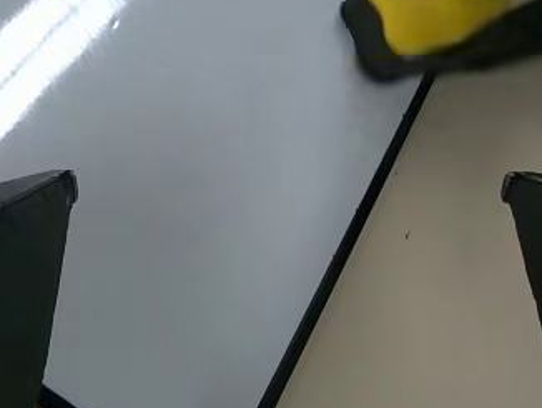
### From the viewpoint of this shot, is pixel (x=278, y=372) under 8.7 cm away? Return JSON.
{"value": false}

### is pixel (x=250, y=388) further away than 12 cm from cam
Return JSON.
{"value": true}

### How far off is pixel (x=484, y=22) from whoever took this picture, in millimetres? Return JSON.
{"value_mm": 214}

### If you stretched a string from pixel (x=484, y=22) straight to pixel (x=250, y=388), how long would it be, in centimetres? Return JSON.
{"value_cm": 13.8}

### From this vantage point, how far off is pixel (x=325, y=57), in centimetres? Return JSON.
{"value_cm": 21.5}

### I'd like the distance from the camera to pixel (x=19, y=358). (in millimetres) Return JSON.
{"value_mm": 77}

